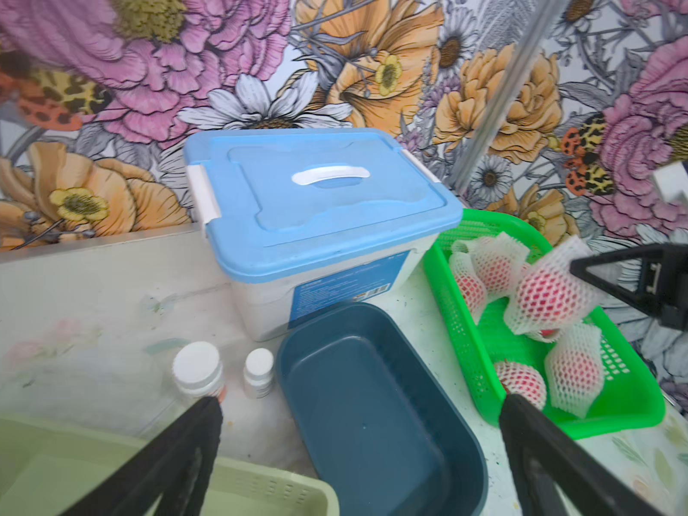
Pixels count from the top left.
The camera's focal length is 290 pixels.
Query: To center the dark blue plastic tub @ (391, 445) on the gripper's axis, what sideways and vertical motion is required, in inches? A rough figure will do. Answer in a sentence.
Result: That's 1 inch right and 11 inches down.
